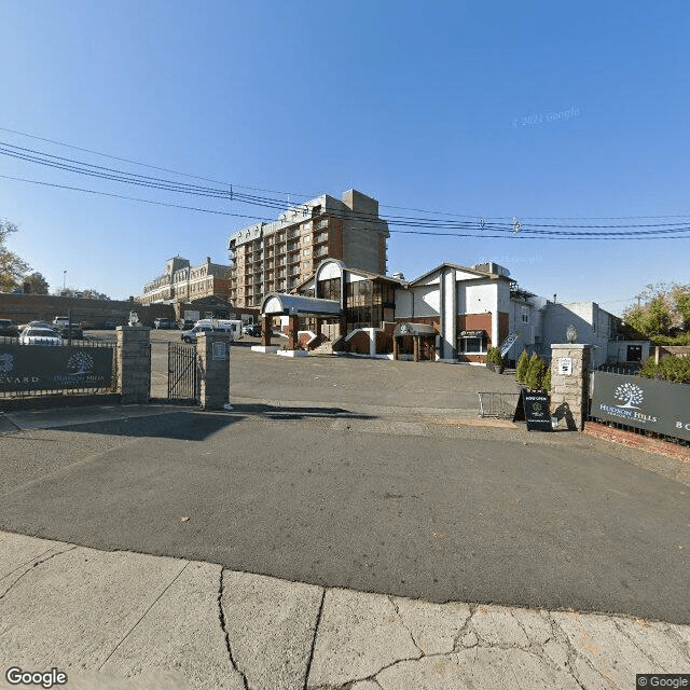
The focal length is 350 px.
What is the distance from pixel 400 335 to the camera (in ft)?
112

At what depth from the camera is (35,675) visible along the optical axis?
7.57ft

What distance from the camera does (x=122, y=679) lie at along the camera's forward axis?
7.48 ft

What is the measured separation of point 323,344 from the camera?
39.3 m

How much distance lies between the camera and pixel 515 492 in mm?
5516

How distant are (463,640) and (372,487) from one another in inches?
111

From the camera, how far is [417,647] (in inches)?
103

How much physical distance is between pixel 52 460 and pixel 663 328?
60.5m

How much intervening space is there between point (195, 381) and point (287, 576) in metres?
9.30

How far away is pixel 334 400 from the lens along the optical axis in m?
14.1

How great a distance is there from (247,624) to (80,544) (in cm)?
230

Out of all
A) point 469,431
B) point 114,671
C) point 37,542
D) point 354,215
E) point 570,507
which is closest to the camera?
point 114,671

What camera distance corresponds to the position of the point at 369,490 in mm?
5391

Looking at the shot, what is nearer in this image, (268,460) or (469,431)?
(268,460)

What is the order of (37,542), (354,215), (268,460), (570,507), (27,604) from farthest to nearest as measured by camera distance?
(354,215) → (268,460) → (570,507) → (37,542) → (27,604)

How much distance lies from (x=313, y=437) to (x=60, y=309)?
70797mm

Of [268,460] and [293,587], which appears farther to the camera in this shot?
[268,460]

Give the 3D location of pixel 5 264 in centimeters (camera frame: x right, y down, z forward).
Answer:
(-4955, -1174, 5081)

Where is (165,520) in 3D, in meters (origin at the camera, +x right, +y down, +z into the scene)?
(-2.22, 2.16, 4.29)

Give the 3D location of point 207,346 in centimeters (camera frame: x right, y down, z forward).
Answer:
(-434, 5, 1097)

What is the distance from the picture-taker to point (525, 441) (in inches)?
336

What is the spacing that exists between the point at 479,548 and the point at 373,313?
34.7m

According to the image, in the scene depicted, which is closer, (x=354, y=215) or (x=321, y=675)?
(x=321, y=675)
